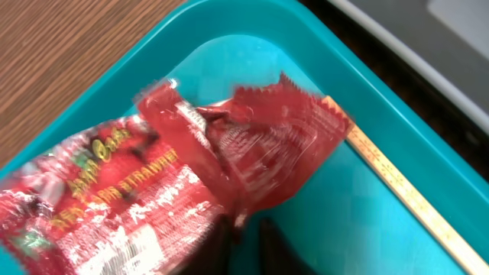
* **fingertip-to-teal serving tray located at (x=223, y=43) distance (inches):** 3.5
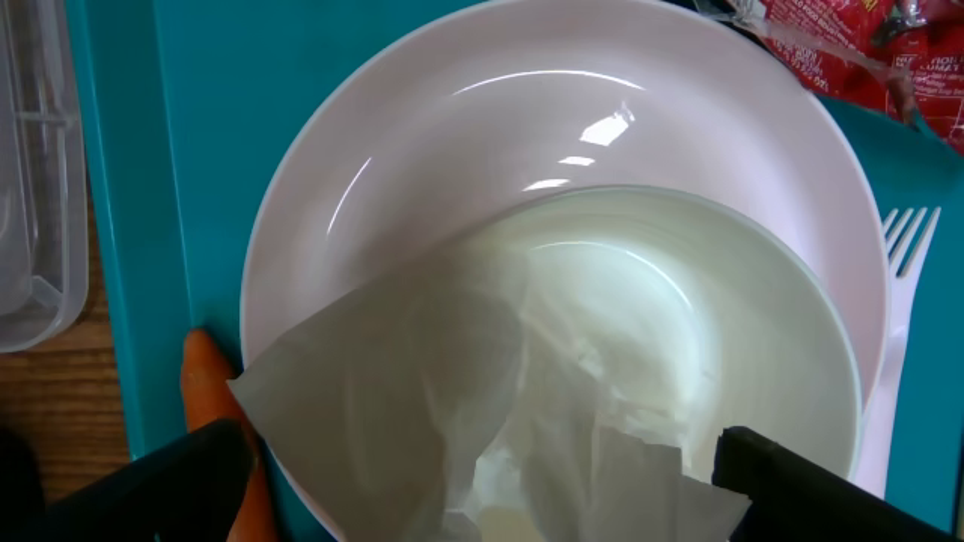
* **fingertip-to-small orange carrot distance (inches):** 3.9
